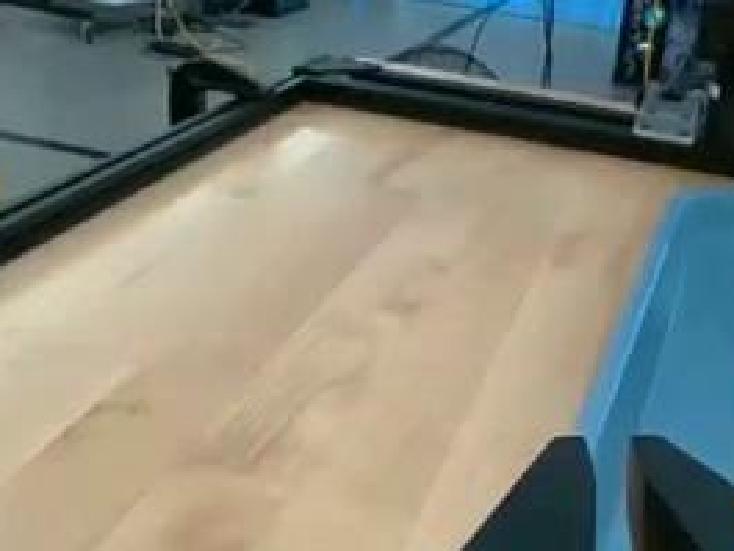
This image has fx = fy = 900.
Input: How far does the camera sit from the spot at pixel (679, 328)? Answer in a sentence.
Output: The range from the camera to the spot at pixel (679, 328) is 45.2 cm.
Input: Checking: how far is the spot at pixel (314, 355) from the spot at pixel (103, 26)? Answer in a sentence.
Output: The distance of the spot at pixel (314, 355) from the spot at pixel (103, 26) is about 436.2 cm.
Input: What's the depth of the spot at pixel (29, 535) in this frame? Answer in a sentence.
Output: Along the camera's viewing axis, the spot at pixel (29, 535) is 31.3 cm out.
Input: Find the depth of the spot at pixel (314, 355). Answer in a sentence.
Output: The estimated depth of the spot at pixel (314, 355) from the camera is 42.2 cm.
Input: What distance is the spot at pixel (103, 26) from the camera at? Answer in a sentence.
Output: The depth of the spot at pixel (103, 26) is 445.4 cm.
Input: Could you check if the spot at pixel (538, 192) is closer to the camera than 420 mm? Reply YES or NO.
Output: NO
